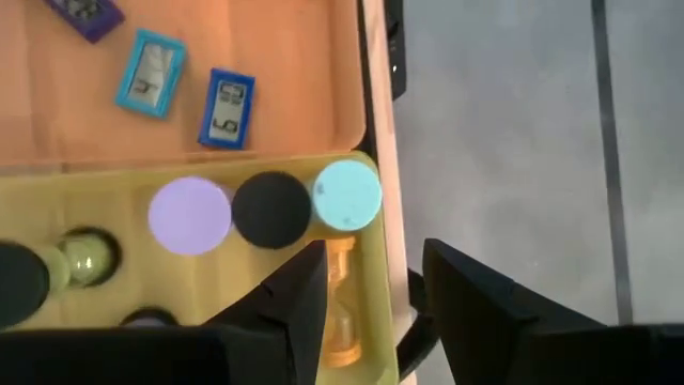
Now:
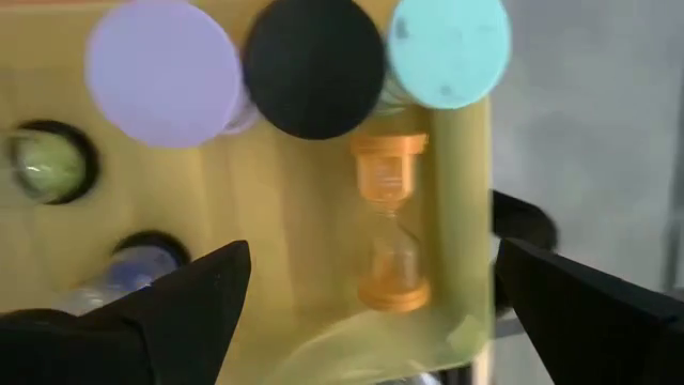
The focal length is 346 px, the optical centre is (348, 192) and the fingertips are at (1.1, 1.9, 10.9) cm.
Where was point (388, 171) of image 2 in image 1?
[330, 261]
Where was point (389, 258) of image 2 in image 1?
[332, 325]
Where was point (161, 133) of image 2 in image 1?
[186, 247]
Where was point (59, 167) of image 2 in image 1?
[98, 262]
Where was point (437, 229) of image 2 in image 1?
[367, 303]
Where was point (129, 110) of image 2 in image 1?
[169, 236]
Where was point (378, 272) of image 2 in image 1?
[324, 336]
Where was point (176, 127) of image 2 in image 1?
[194, 244]
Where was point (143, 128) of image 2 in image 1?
[176, 245]
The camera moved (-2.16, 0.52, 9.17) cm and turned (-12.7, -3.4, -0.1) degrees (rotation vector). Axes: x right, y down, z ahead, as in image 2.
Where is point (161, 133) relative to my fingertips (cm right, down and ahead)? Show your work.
Match in image 1: (186, 247)
Lens distortion: small
With the camera's turn undone = (186, 247) rotated by (12.7, 3.4, 0.1) degrees = (212, 169)
Parallax in x = 212 - 161 = 51 px
Pixels from centre = 212 - 348 = -136 px
Depth = (focal length * move right - pixels from centre * move ahead) / parallax = (346 * (-2.16) - (-136) * 9.17) / 51 = (-747.36 - (-1247.12)) / 51 = 499.76 / 51 = 9.8 cm
Right of the camera = (x - centre x) * depth / focal length = (161 - 348) * 9.8 / 346 = -5.3 cm
Down from the camera = (y - centre y) * depth / focal length = (133 - 192) * 9.8 / 346 = -1.7 cm
From the fingertips = (right, down, depth) - fingertips = (-5.3, -1.7, 9.8) - (1.1, 1.9, 10.9) = (-6.4, -3.6, -1.1) cm
Between the fingers? no
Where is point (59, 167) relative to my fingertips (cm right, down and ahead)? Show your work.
Match in image 1: (98, 262)
Lens distortion: small
With the camera's turn undone = (98, 262) rotated by (12.7, 3.4, 0.1) degrees = (132, 183)
Parallax in x = 132 - 59 = 73 px
Pixels from centre = 132 - 348 = -216 px
Depth = (focal length * move right - pixels from centre * move ahead) / parallax = (346 * (-2.16) - (-216) * 9.17) / 73 = (-747.36 - (-1980.72)) / 73 = 1233.36 / 73 = 16.9 cm
Right of the camera: about -14.4 cm
Down from the camera: about -1.2 cm
From the fingertips = (right, down, depth) - fingertips = (-14.4, -1.2, 16.9) - (1.1, 1.9, 10.9) = (-15.5, -3.1, 6.0) cm
Between the fingers? no
